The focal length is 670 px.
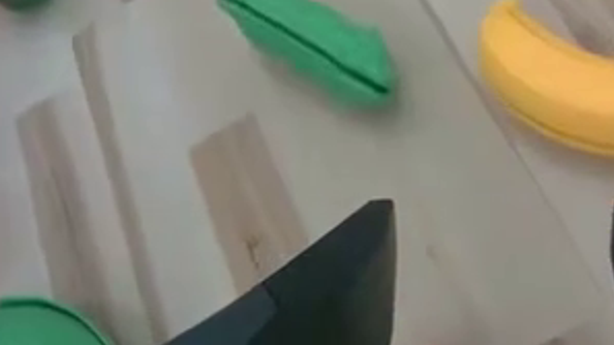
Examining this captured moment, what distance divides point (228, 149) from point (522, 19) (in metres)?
0.15

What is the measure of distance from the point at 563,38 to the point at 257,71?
14.5cm

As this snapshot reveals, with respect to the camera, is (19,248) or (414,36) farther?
(19,248)

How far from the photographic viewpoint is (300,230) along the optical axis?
0.979 feet

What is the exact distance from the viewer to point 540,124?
0.782 ft

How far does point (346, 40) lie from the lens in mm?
280

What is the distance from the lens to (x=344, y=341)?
0.07 metres

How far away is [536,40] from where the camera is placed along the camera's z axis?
0.24 m

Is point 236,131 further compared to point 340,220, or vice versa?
point 236,131

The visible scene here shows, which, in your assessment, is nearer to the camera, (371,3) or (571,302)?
(571,302)

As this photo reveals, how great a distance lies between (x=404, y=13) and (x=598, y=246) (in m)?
0.13

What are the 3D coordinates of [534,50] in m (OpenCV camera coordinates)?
(0.084, -0.045, 0.237)

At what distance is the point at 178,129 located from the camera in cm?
34.2

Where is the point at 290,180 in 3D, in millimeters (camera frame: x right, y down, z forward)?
(-6, 3, 306)

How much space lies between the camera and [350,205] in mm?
290

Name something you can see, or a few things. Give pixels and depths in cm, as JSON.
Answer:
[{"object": "yellow banana", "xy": [590, 100], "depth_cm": 22.2}, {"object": "green pea pod", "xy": [311, 42], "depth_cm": 28.6}]

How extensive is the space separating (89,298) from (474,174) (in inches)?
7.40

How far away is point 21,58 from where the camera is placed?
405 mm
